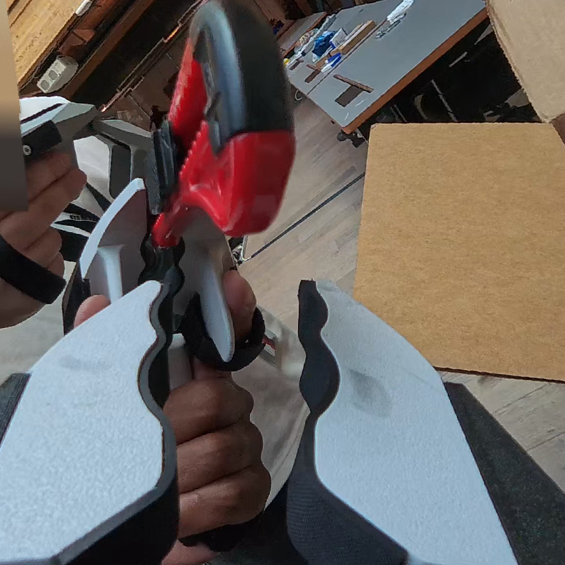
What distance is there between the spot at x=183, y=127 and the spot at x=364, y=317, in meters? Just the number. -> 0.060
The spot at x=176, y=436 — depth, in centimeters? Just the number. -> 20.3
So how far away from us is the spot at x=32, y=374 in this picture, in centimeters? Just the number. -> 8.7
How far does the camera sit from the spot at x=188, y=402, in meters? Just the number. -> 0.206
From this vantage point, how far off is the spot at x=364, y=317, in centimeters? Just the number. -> 11.3
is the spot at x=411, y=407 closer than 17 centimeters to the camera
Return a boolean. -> true
